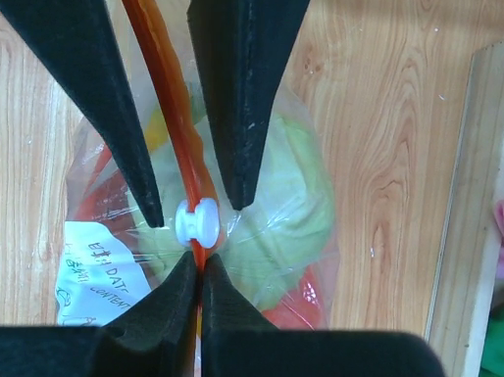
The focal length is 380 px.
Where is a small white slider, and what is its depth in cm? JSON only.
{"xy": [198, 225], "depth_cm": 12.3}
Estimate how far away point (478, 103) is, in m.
0.353
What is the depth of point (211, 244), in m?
0.131
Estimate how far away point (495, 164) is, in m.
0.326
